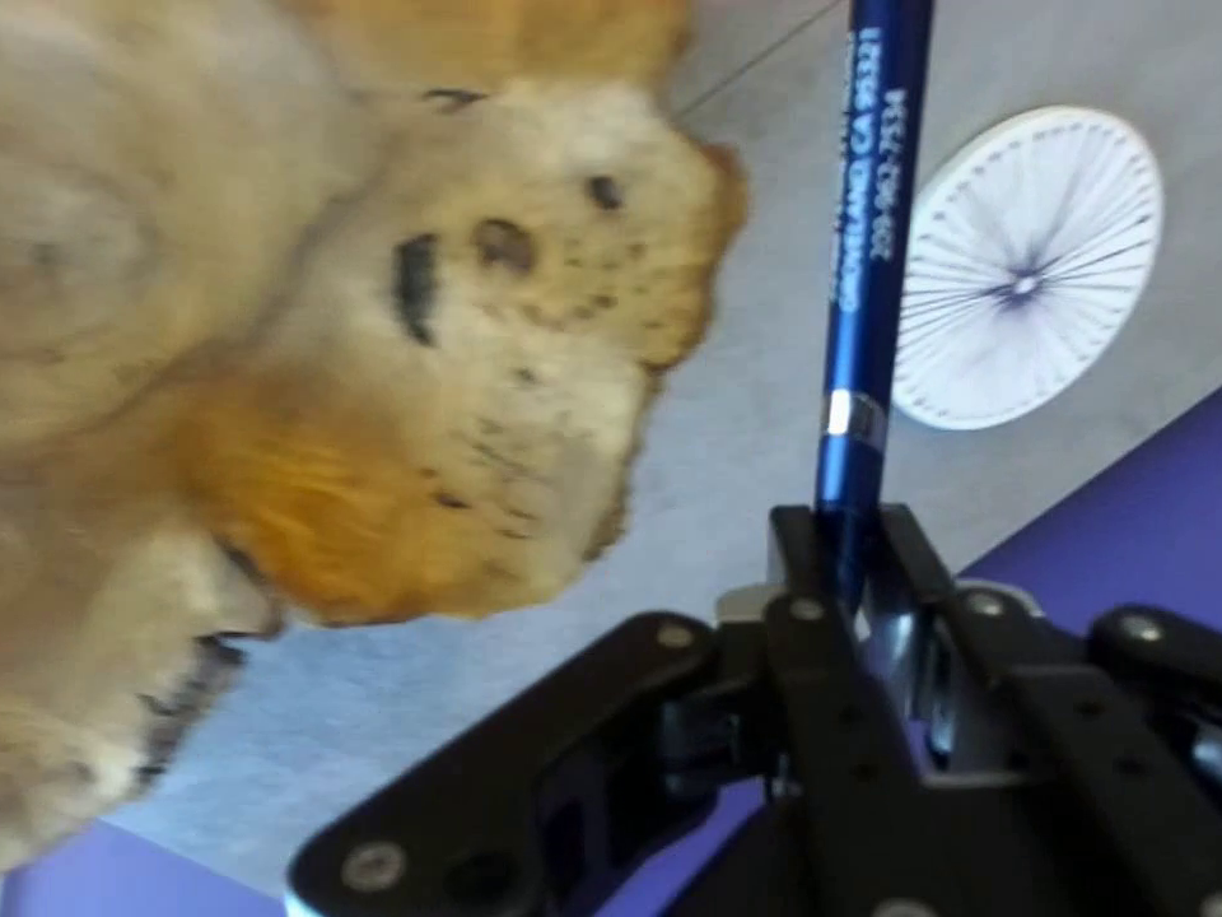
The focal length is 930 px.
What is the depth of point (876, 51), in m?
0.126
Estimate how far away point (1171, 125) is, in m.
0.294
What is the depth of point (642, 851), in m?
0.117
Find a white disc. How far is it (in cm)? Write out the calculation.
Pixel: (1036, 231)
Edge pixels: (1015, 418), (1050, 107)
Size in the image = sqrt((1050 - 1015)^2 + (418 - 107)^2) = 313 px
Physical size ≈ 10.5 cm
Distance = focal length * physical size / size in the image = 930 * 10.5 / 313 = 31.2 cm
